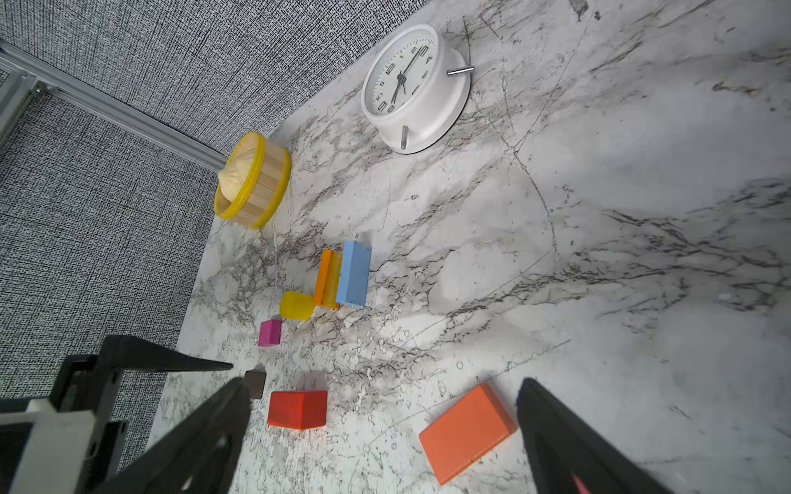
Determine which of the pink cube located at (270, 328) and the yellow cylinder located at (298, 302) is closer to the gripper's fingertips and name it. The yellow cylinder
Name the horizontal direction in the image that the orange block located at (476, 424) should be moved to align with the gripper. Left
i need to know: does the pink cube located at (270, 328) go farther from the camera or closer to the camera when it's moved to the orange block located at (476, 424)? Closer
